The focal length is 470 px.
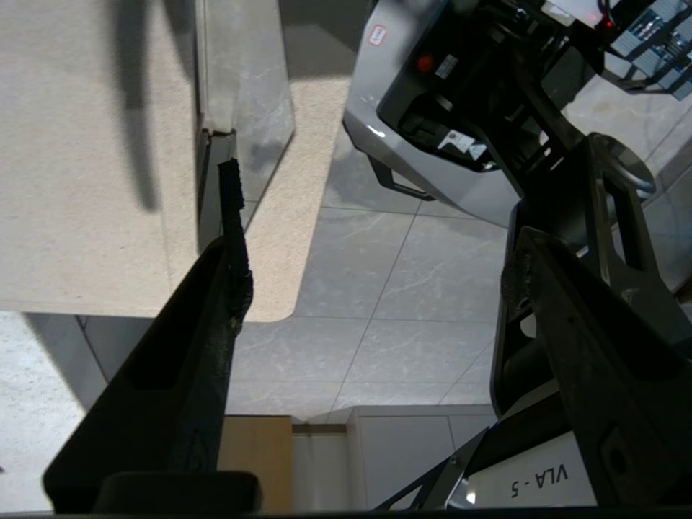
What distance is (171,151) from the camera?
15.5cm

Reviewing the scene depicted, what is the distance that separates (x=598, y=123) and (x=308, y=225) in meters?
1.22

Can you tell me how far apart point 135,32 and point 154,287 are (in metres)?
0.12

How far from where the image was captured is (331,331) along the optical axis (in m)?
1.80

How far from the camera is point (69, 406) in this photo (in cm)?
30.3

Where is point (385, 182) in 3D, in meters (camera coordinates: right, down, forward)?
(0.082, -0.162, 0.983)

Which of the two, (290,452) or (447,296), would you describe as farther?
(290,452)

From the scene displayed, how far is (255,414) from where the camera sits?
2403mm

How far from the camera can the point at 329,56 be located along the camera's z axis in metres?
0.14

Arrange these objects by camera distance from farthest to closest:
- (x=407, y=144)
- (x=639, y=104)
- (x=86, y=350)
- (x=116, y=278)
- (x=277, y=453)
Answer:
(x=277, y=453) > (x=639, y=104) > (x=407, y=144) > (x=86, y=350) > (x=116, y=278)

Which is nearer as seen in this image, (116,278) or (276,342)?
(116,278)

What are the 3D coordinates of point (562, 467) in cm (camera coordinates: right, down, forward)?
(15.9, 15.2, 34.0)

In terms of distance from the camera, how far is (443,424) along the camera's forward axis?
242.0 cm

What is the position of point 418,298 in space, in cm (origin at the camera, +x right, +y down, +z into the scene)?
(25.7, 13.9, 166.7)

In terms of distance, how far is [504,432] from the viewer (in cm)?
41.6

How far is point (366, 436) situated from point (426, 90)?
1.92m

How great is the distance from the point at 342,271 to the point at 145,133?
1361mm

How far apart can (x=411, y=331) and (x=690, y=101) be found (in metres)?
1.14

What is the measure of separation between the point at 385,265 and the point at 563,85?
73.2 cm

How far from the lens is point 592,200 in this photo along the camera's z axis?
530mm

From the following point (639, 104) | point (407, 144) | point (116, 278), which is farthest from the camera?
point (639, 104)

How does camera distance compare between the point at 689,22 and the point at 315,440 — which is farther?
the point at 315,440

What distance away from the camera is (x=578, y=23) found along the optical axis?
0.79 meters
